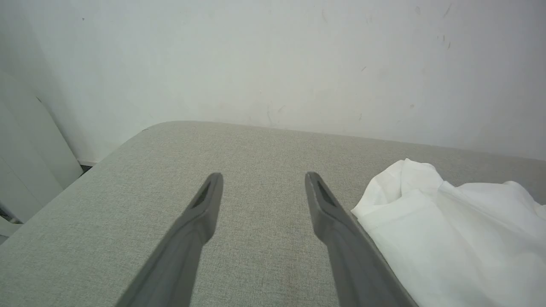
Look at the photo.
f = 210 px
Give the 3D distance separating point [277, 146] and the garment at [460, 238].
They're about 28.3 cm apart.
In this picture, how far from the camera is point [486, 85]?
Point [486, 85] sits about 49.6 cm away.
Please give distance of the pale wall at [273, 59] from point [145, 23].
34.7 cm or so.
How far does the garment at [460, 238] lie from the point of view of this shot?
Depth: 17.9 cm.
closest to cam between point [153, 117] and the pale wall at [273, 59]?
Should be the pale wall at [273, 59].
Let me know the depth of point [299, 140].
It's roughly 42.0 cm from the lens.
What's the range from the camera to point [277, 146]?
Approximately 39.9 cm.
